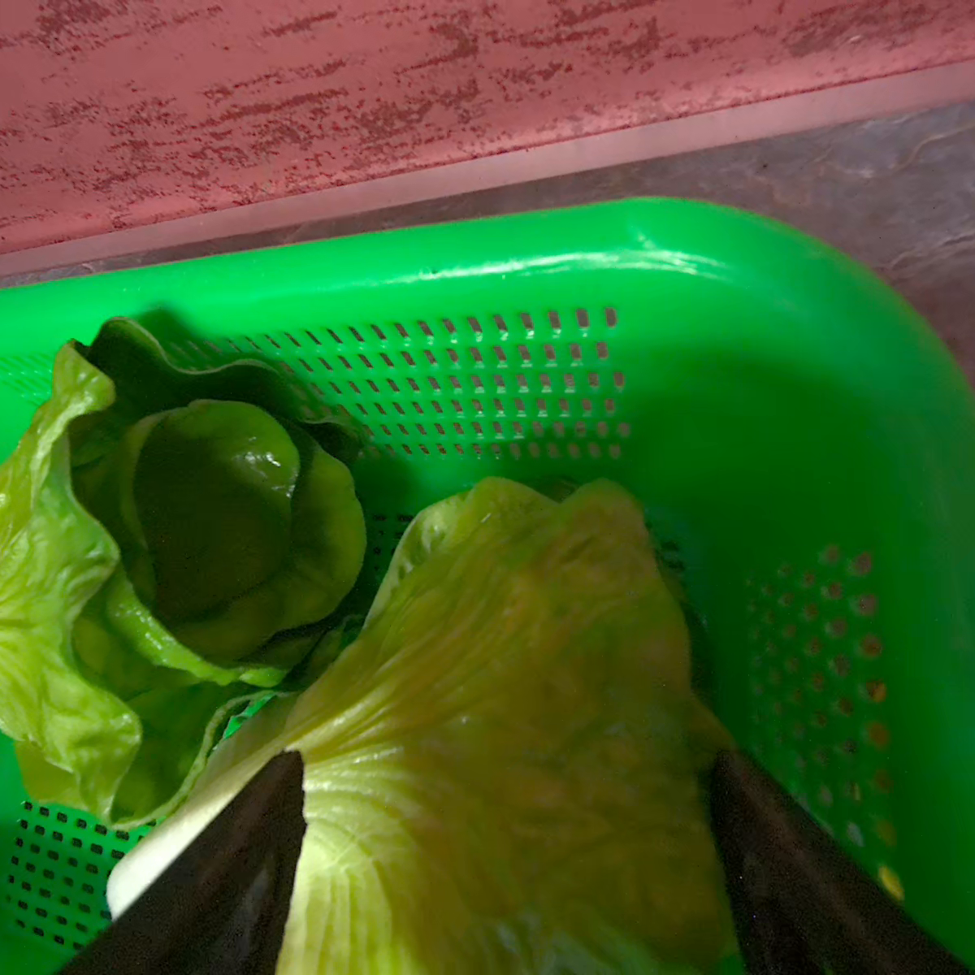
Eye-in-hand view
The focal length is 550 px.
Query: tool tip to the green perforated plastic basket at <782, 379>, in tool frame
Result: right by 60 millimeters / up by 53 millimeters / forward by 52 millimeters
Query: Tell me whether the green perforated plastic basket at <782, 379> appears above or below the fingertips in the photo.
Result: above
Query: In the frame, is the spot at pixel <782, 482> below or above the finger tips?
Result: above
